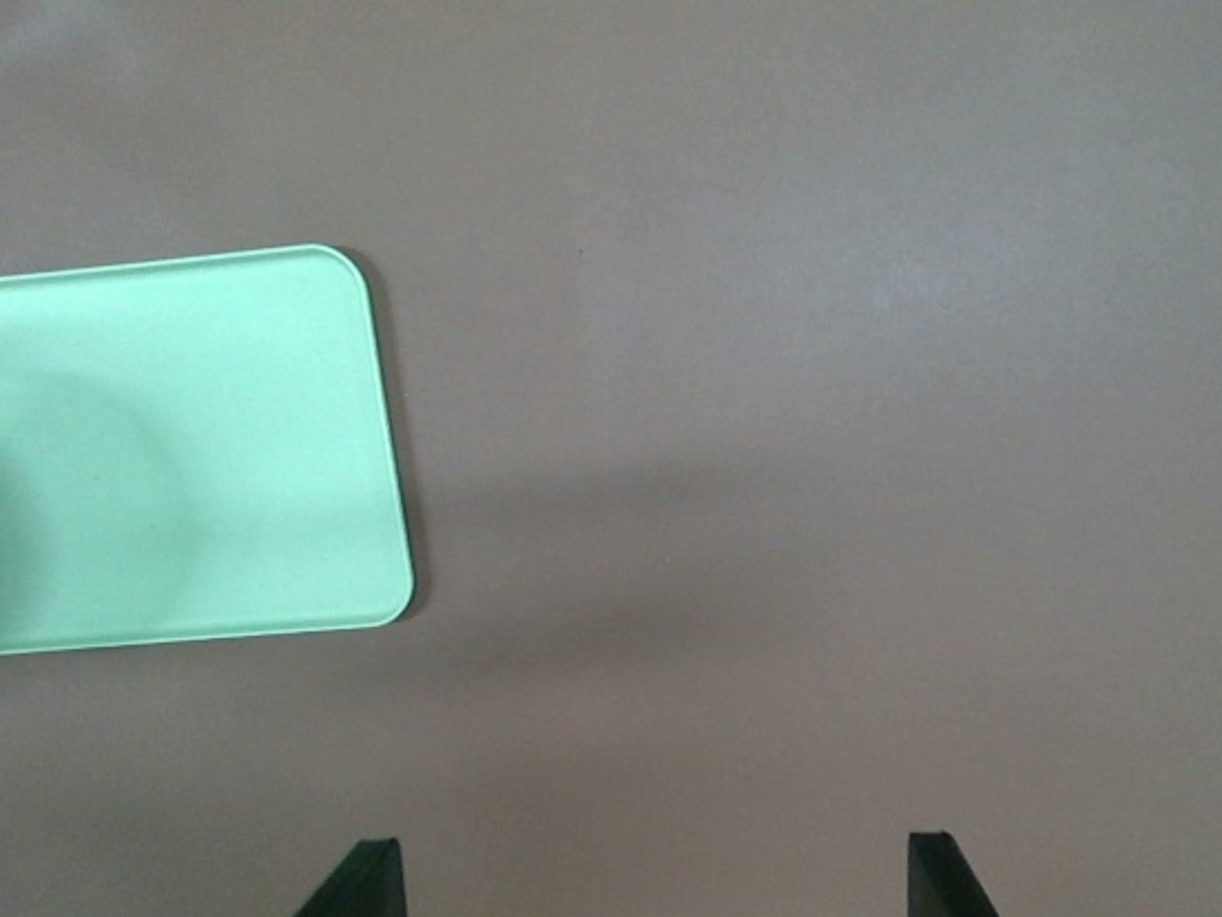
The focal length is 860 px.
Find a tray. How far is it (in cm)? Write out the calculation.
Pixel: (200, 477)
Endpoints: (180, 259), (207, 637)
Apparent span = √((207 − 180)² + (637 − 259)²) = 379 px
True span ≈ 27.0 cm
Depth = focal length × true span ÷ apparent span = 860 × 27.0 ÷ 379 = 61.3 cm
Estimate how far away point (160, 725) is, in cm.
65.4
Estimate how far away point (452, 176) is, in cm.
55.9
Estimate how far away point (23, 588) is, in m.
0.63
